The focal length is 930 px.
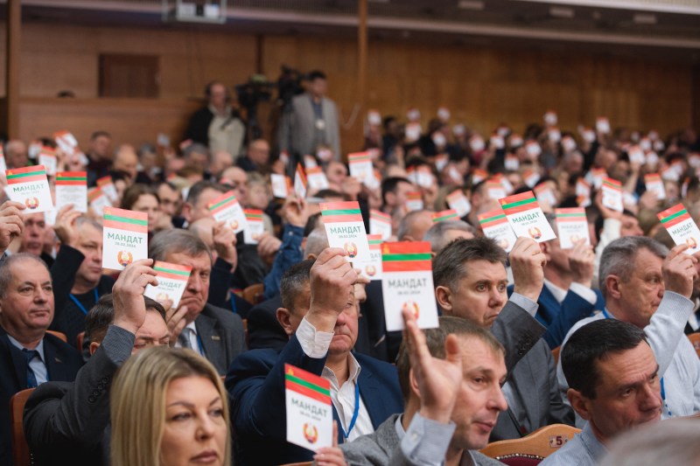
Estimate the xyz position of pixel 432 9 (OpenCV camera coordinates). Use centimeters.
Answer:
(130, -353, 1467)

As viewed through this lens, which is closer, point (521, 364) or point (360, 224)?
point (360, 224)

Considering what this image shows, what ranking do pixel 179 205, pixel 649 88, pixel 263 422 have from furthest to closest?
pixel 649 88
pixel 179 205
pixel 263 422

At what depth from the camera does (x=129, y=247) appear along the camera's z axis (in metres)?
3.55

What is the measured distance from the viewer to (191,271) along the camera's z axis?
4.17m

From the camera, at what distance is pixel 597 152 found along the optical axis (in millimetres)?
13742

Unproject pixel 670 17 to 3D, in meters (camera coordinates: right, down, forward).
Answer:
(5.31, -3.56, 15.43)

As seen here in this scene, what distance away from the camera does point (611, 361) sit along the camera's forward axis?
2.95 metres

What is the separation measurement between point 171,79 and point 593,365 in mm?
12798

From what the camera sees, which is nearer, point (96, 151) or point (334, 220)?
point (334, 220)

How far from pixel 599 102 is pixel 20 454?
17049mm

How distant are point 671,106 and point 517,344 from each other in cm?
1759

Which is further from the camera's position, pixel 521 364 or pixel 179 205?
pixel 179 205

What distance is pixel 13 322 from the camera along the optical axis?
13.0 feet

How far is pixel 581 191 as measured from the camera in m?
8.34

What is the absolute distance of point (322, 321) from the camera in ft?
8.80

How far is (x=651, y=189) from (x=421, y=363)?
20.7ft

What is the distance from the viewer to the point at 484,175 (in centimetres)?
891

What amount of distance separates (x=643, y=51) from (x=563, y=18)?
9.11 ft

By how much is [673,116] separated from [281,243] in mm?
15762

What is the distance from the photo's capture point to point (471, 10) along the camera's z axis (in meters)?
15.0

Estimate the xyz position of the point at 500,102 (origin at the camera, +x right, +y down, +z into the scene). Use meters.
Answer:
(2.89, -2.49, 17.83)

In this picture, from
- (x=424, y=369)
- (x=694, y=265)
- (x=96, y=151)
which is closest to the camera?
(x=424, y=369)
